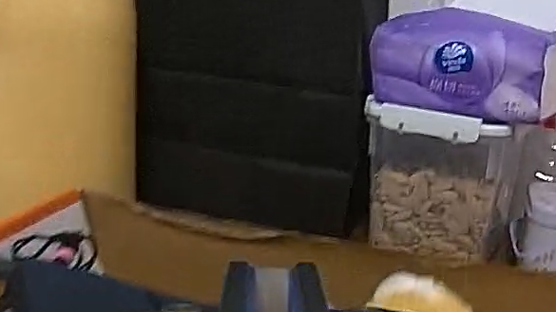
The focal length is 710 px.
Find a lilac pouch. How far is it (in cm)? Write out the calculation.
Location: (450, 60)
Opposite edges: (462, 114), (480, 12)
Span in pixels = √((480 - 462)² + (114 - 12)²) = 104 px
True span ≈ 7.6 cm
Distance = focal length × true span / span in pixels = 710 × 7.6 / 104 = 51.9 cm
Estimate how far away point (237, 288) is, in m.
0.115
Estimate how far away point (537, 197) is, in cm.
52.1
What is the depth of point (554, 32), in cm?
49.3
